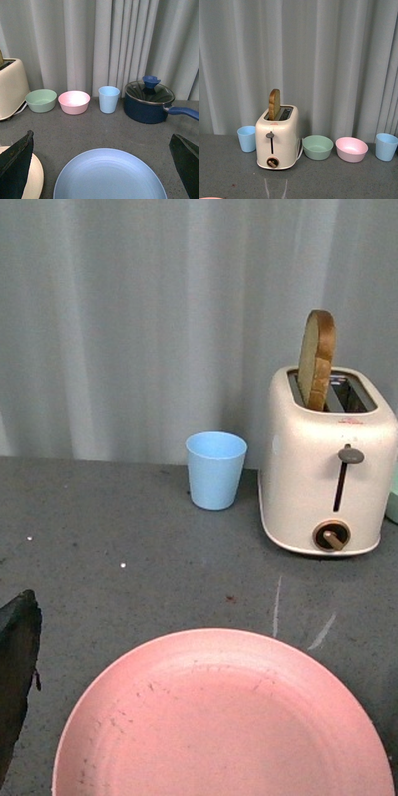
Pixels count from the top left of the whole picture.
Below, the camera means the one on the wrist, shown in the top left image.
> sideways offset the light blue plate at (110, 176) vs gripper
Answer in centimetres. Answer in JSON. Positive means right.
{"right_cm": 4.5}
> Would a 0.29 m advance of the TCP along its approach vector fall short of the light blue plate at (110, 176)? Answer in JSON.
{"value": false}
